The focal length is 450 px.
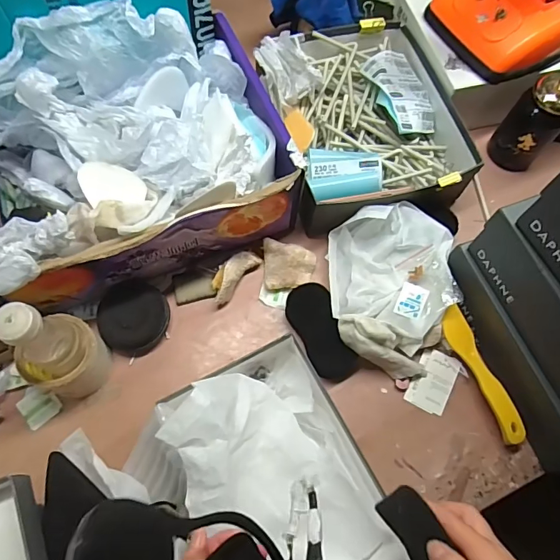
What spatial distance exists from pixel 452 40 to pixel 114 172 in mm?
539

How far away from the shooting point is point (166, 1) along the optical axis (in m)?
0.57

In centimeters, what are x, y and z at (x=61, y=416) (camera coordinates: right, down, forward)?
(-27.9, 17.4, 57.2)

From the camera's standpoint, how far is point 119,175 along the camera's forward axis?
544mm

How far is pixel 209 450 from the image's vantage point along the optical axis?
409mm

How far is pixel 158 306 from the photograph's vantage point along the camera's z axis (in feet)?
1.97

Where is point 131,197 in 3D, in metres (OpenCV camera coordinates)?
(-0.181, -0.100, 0.545)

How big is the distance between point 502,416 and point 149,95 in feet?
1.98

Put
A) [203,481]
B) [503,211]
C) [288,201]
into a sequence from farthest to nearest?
[288,201], [503,211], [203,481]

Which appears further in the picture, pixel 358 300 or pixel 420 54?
pixel 420 54

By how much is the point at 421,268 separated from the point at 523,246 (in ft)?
0.47

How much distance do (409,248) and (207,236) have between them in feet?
0.89

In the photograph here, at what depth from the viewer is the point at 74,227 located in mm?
530

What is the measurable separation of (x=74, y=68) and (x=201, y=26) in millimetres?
191

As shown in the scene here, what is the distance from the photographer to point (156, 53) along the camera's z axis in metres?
0.56

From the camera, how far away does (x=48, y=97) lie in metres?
0.55

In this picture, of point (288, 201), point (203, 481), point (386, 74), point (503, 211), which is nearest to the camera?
point (203, 481)

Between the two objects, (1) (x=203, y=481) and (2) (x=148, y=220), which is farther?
(2) (x=148, y=220)

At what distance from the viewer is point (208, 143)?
0.58 m

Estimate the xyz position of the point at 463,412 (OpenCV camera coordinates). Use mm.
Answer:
(242, 175, 592)

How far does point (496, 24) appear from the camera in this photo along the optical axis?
63.6 centimetres

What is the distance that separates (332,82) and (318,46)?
0.07 m

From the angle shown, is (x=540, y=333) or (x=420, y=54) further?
(x=420, y=54)
